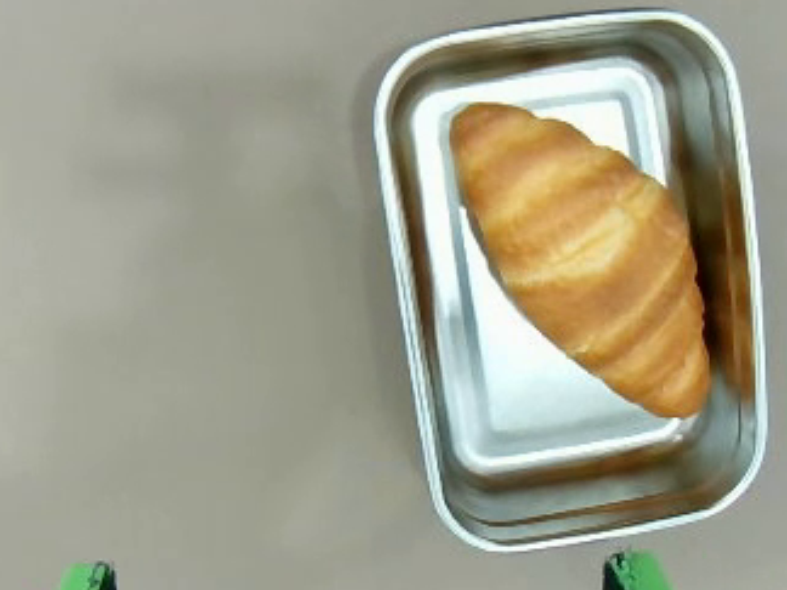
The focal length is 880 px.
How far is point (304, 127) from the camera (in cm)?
33.8
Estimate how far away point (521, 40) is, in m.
0.293
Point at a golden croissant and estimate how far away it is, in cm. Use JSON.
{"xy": [584, 239], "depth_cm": 29.3}
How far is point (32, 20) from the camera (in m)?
0.334
